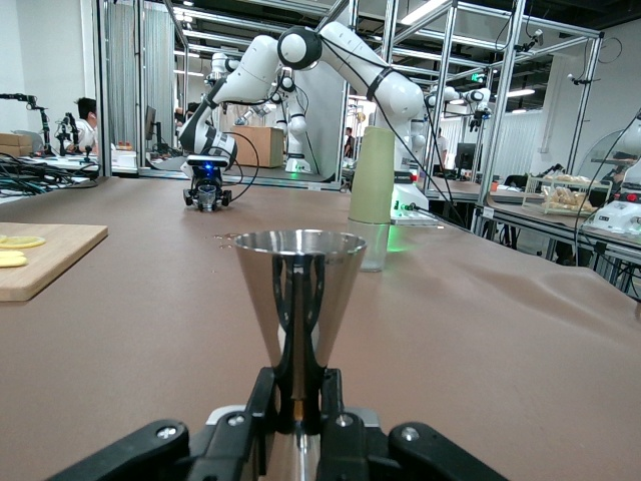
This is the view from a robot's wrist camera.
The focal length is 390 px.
Depth-wise, the point at (428, 464) or the point at (115, 367): which comes first? Reply in plain English. Measured from the camera, the closer of the point at (428, 464) and the point at (115, 367) is the point at (428, 464).
If I drew a straight line from the small metal jigger cup at (297, 301) to the point at (248, 72), how long would it be? Answer in mm. Reply in plain English. Taking depth into account, the small metal jigger cup at (297, 301) and the point at (248, 72) are 1088mm apart.
The point at (248, 72) vs the small metal jigger cup at (297, 301): is the first one farther from the camera? Yes
